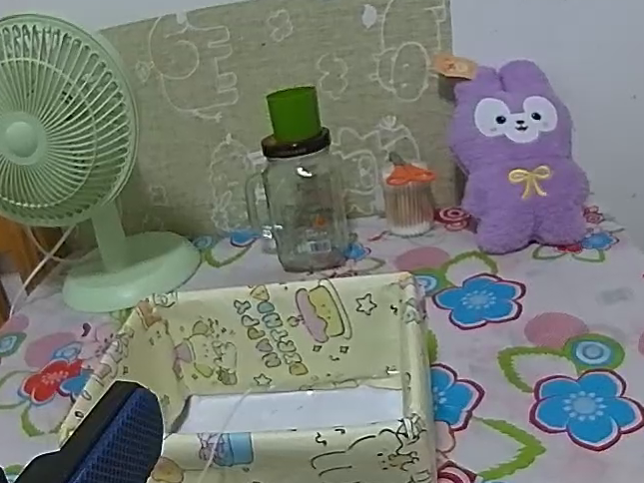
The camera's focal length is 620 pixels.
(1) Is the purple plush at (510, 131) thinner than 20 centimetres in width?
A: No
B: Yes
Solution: B
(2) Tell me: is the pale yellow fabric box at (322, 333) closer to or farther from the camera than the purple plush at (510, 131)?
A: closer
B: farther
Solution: A
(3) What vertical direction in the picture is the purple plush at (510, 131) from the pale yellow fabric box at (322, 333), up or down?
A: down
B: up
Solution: B
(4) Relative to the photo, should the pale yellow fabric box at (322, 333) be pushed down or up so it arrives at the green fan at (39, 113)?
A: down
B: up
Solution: B
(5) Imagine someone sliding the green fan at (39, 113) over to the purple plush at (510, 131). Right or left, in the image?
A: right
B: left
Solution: A
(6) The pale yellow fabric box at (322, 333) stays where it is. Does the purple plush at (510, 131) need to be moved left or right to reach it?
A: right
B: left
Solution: B
